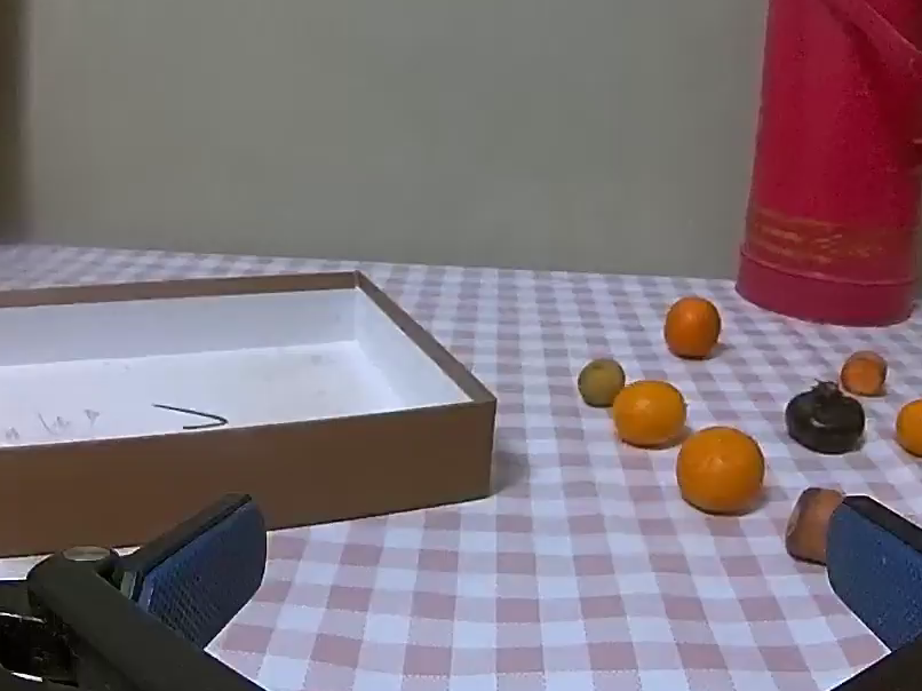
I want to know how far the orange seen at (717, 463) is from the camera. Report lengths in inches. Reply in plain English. From the lens, the orange seen at (717, 463) is about 13.7 inches away.
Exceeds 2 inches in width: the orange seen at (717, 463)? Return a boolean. false
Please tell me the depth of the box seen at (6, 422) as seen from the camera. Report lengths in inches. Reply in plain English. The box seen at (6, 422) is at a depth of 14.1 inches.
